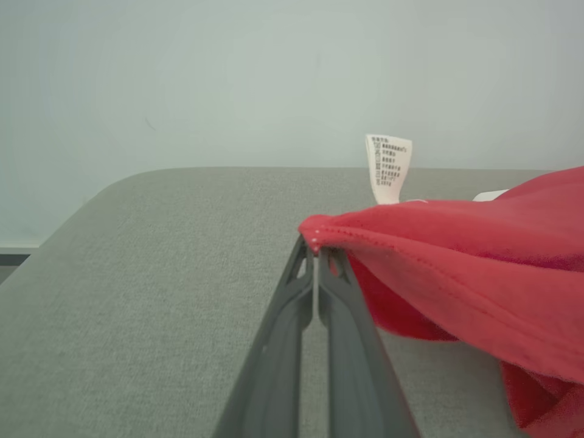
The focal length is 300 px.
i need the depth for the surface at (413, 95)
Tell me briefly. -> The camera is separated from the surface at (413, 95) by 53.9 cm.
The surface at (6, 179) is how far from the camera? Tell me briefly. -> The distance between the lens and the surface at (6, 179) is 64.8 cm.
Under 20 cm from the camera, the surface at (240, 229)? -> No.
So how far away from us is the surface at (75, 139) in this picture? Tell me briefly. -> In this image, the depth of the surface at (75, 139) is roughly 60.1 cm.
